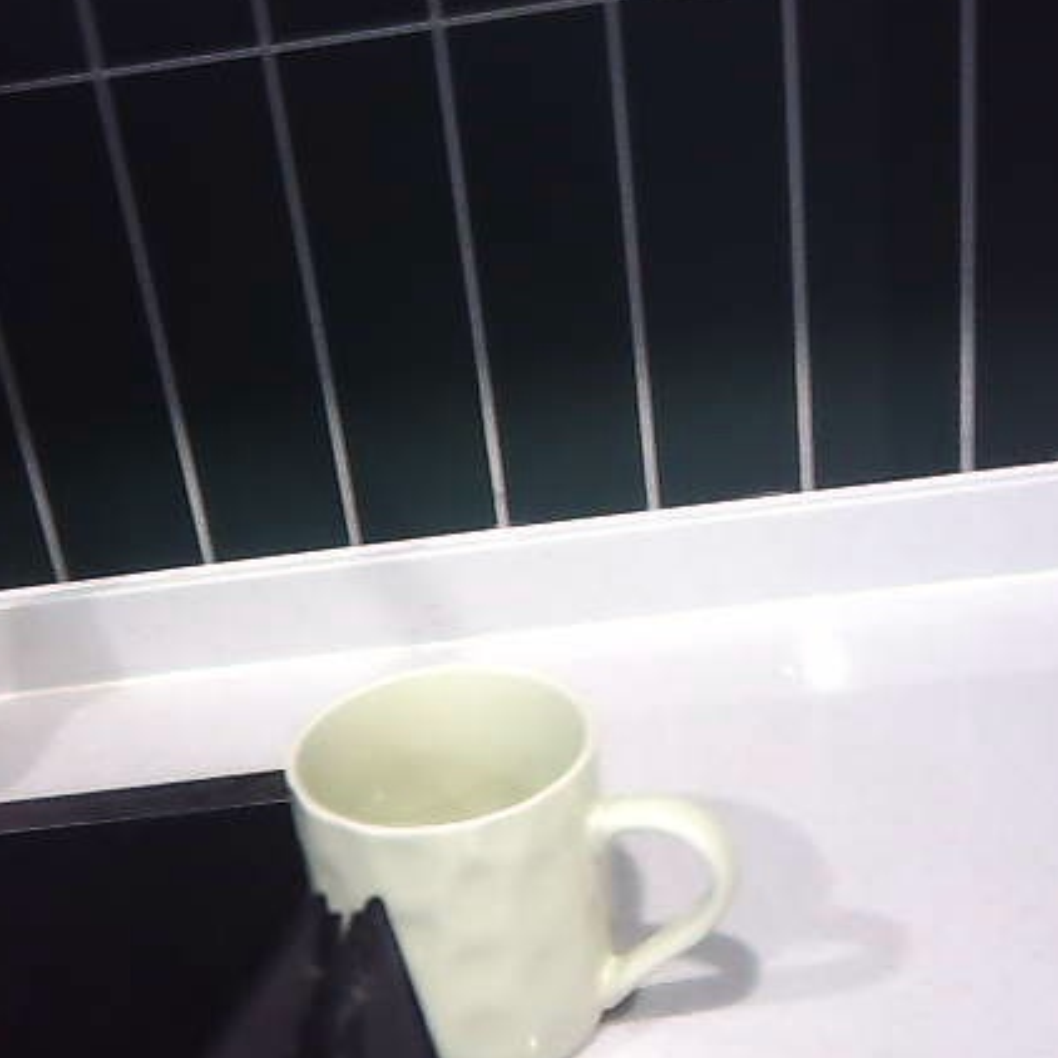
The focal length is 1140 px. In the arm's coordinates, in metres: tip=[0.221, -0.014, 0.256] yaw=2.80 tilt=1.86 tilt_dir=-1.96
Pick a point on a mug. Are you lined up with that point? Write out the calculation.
Mug: pixel (457, 868)
Going straight down, the gripper lands: below the picture
Gap right in the picture ~ -0.011 m
Gap up in the picture ~ 0.174 m
Picture right, in the arm's axes = (cos(yaw), sin(yaw)) = (cos(2.80), sin(2.80)) = (-0.942, 0.335)
Picture up, in the arm's axes = (-sin(yaw), cos(yaw)) = (-0.335, -0.942)
Move = gap right * picture right + gap up * picture up = -0.011 * (-0.942, 0.335) + 0.174 * (-0.335, -0.942) = (-0.048, -0.168) m
Goal = tip + move = (0.221, -0.014) + (-0.048, -0.168) = (0.173, -0.182) m
Length of the move = sqrt((-0.048)**2 + (-0.168)**2) = 0.175 m
Lined up (within 0.02 m)? 0.175 >= 0.02, so no
